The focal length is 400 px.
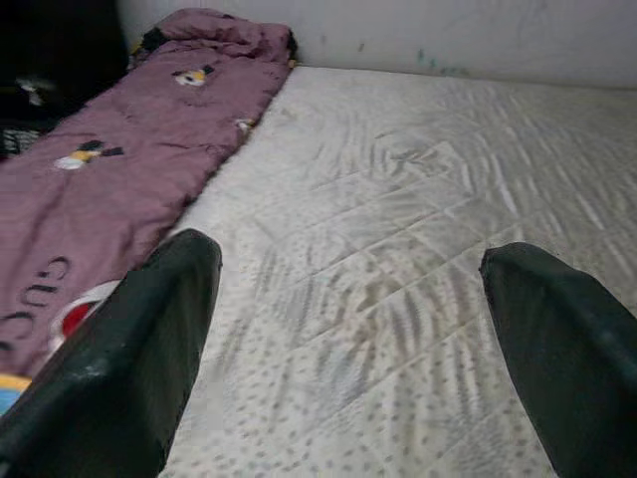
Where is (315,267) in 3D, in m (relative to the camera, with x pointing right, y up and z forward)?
(-0.005, -0.048, 0.625)

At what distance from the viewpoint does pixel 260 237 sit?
67.8 centimetres

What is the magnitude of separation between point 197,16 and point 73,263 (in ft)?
3.16

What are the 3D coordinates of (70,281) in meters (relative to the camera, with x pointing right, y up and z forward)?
(-0.346, -0.063, 0.567)

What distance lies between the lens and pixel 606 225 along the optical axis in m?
0.71

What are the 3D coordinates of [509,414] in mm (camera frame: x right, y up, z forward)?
(212, -199, 452)

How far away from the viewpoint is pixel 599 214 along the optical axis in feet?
2.42

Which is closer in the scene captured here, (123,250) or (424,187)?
(123,250)

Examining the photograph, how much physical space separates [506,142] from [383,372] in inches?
26.98

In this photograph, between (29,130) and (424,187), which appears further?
(29,130)

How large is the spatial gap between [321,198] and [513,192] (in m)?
0.37

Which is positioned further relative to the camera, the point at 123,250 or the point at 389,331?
the point at 123,250

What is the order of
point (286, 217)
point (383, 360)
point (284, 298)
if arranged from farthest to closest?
point (286, 217) → point (284, 298) → point (383, 360)

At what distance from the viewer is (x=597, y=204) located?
2.496 ft

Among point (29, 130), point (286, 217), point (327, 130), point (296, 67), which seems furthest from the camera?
point (296, 67)

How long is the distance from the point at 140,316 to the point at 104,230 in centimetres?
65.2

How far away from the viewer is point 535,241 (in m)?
0.68

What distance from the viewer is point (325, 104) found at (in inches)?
42.72

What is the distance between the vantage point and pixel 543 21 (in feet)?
3.76

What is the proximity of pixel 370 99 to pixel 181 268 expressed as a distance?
1.11 m

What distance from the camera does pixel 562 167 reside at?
0.86 m

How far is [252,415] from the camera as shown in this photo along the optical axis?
0.45m

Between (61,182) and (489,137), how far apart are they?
912mm
